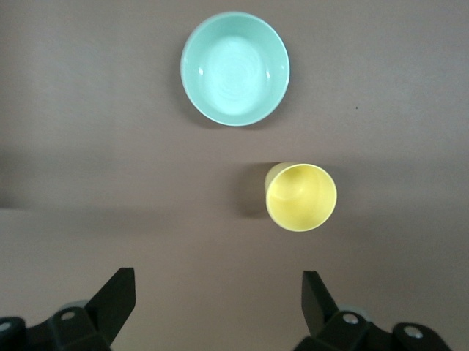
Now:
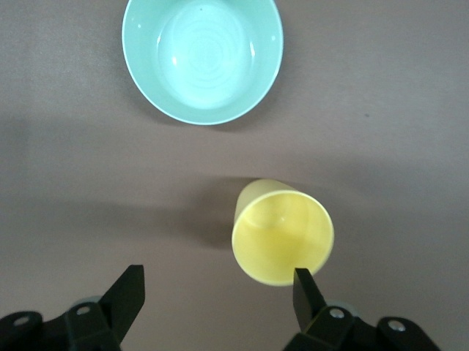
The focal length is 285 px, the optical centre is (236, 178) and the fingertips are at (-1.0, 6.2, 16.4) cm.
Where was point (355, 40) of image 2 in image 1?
[342, 54]
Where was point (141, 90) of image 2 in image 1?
[194, 103]
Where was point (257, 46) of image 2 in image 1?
[271, 67]
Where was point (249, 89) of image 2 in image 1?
[268, 97]
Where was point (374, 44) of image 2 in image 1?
[356, 55]
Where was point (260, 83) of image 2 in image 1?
[275, 92]
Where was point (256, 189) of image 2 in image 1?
[278, 167]
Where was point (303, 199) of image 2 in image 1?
[313, 170]
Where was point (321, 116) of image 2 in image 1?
[322, 112]
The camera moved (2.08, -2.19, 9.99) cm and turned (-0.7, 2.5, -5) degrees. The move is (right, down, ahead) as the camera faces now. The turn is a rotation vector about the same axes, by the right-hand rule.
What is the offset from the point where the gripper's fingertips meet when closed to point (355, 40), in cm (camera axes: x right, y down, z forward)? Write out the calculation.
In image 1: (342, 54)
Lens distortion: small
Without the rotation = (342, 54) rotated by (0.7, -2.5, 5) degrees = (339, 61)
Shift in y = 61 - 40 = 21 px
Pixels from centre = 61 - 178 = -117 px
Depth = (focal length * move down - pixels from centre * move ahead) / shift = (285 * (-2.19) - (-117) * 9.99) / 21 = (-624.15 - (-1168.83)) / 21 = 544.68 / 21 = 25.9 cm
Right of the camera ~ 11.0 cm
Down from the camera ~ -12.8 cm
Offset = (right, down, depth) - fingertips = (11.0, -12.8, 25.9) - (-1.0, 6.2, 16.4) = (12.0, -19.0, 9.5) cm
Between the fingers? no
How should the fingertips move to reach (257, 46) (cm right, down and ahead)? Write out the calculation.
In image 1: (271, 67)
Lens distortion: small
Without the rotation = (271, 67) rotated by (0.7, -2.5, 5) degrees = (268, 66)
Shift in y = 66 - 46 = 20 px
Pixels from centre = 66 - 178 = -112 px
Depth = (focal length * move down - pixels from centre * move ahead) / shift = (285 * (-2.19) - (-112) * 9.99) / 20 = (-624.15 - (-1118.88)) / 20 = 494.73 / 20 = 24.7 cm
Right of the camera = (x - centre x) * depth / focal length = (257 - 236) * 24.7 / 285 = 1.8 cm
Down from the camera = (y - centre y) * depth / focal length = (46 - 178) * 24.7 / 285 = -11.4 cm
Offset = (right, down, depth) - fingertips = (1.8, -11.4, 24.7) - (-1.0, 6.2, 16.4) = (2.8, -17.6, 8.3) cm
Between the fingers? no
